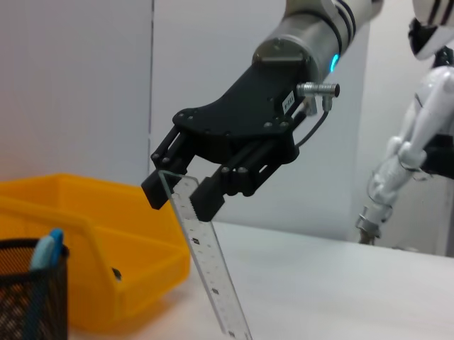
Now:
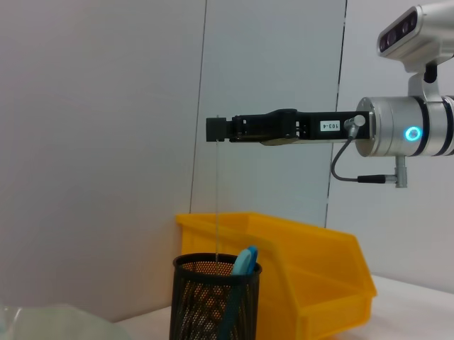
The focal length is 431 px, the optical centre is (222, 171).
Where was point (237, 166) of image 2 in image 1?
[40, 122]
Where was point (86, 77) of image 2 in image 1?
out of view
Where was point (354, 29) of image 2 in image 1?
out of view
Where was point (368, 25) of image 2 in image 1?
out of view
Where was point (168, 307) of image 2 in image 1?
out of view
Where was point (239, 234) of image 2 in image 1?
[43, 210]
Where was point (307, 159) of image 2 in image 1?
[124, 109]
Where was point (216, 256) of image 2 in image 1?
[14, 241]
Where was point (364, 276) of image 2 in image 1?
[183, 233]
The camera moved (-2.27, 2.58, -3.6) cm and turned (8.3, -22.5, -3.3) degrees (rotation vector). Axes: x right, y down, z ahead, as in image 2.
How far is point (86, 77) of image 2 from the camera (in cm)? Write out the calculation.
In image 1: out of view, so can't triangulate
Estimated depth ≈ 45.6 cm
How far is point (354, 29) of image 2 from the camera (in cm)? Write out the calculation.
In image 1: out of view, so can't triangulate
Estimated depth ≈ 86.6 cm
